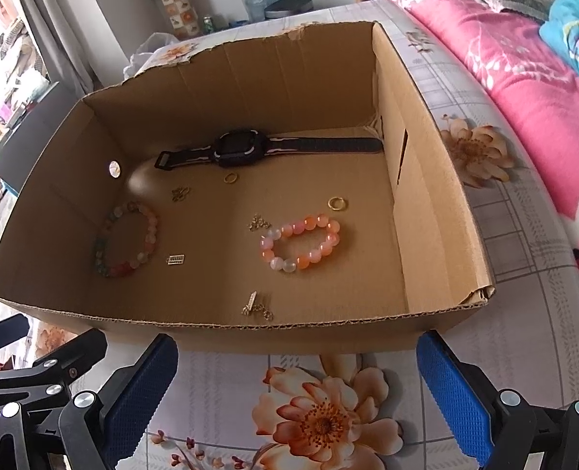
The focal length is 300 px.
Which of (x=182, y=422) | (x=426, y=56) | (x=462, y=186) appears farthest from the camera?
(x=426, y=56)

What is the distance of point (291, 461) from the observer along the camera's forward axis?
5.75 inches

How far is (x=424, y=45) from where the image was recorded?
328 millimetres

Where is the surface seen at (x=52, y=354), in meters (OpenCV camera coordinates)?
(-0.113, 0.054, 0.099)

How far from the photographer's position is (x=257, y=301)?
0.203 meters

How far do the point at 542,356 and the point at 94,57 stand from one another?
2.096m

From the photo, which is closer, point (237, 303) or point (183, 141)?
point (237, 303)

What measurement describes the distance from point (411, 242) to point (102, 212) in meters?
0.292

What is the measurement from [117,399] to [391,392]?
0.155m

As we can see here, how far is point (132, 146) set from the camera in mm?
296

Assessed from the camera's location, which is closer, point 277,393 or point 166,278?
point 277,393

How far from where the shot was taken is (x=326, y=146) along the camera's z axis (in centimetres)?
26.2

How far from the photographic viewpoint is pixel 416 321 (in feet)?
0.273

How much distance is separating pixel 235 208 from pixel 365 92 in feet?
0.504

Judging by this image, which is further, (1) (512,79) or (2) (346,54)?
(1) (512,79)

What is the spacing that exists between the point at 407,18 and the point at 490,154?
1.233 feet

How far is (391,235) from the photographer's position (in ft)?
0.687

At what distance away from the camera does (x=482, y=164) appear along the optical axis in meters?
0.210

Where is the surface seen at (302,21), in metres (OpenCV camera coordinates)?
(0.022, -0.425, 0.480)

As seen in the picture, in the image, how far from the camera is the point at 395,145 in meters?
0.189

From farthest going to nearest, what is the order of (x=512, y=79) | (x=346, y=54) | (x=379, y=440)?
(x=512, y=79) > (x=346, y=54) > (x=379, y=440)

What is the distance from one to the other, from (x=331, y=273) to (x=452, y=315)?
12.4 cm

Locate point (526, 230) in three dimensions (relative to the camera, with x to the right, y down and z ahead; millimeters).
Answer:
(176, -7, 170)
